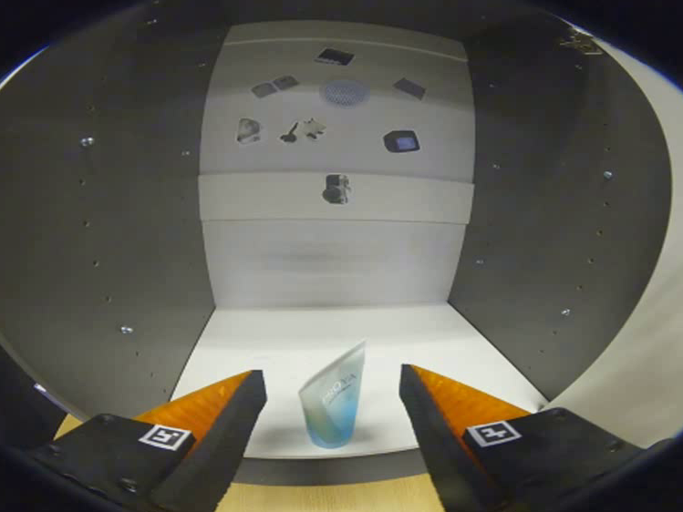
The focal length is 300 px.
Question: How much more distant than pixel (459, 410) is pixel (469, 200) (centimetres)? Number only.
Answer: 32.7

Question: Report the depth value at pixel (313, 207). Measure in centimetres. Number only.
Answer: 40.1

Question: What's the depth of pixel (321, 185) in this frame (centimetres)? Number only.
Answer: 39.3

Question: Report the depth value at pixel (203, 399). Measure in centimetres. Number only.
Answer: 10.4

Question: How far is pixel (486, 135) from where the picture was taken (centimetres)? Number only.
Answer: 35.0

